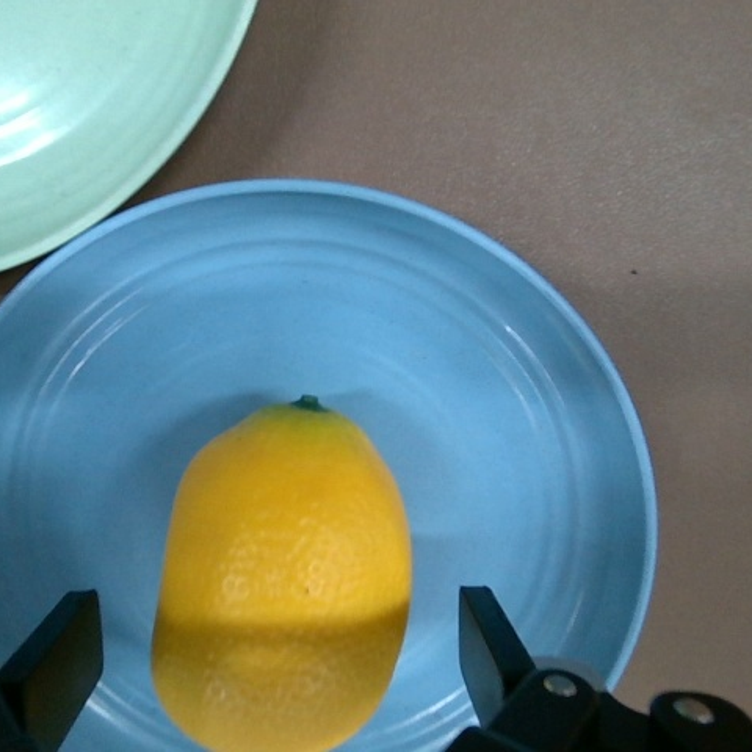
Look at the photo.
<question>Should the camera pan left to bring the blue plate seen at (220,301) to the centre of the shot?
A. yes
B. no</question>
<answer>A</answer>
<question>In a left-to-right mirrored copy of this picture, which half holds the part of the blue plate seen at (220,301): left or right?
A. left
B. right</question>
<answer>B</answer>
